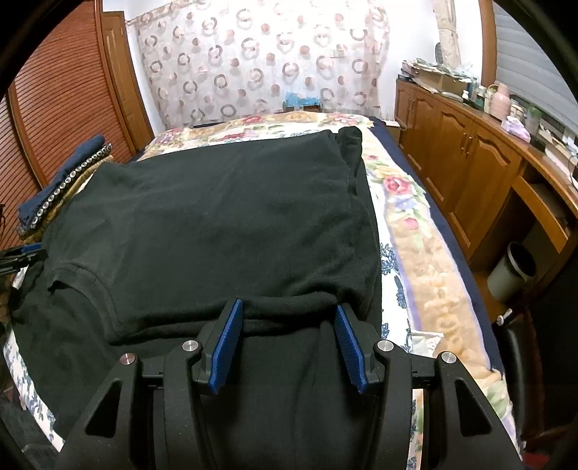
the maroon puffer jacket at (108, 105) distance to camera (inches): not in this picture
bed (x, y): (426, 230)
